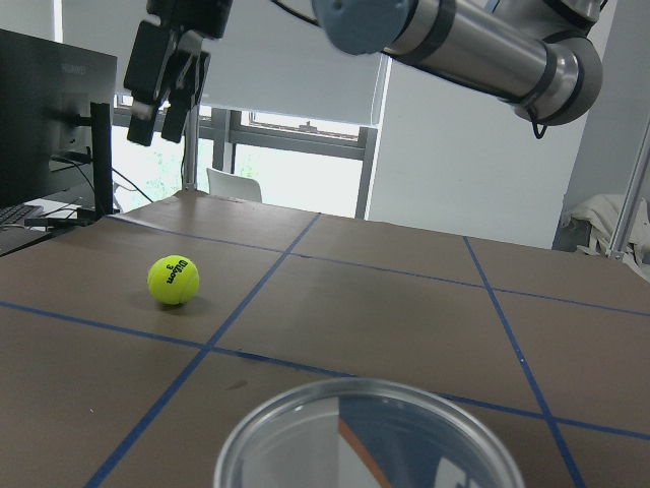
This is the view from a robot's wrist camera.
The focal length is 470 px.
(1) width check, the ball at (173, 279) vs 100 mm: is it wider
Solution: No.
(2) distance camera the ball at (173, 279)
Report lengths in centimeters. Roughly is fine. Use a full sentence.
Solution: The depth of the ball at (173, 279) is 63 cm.
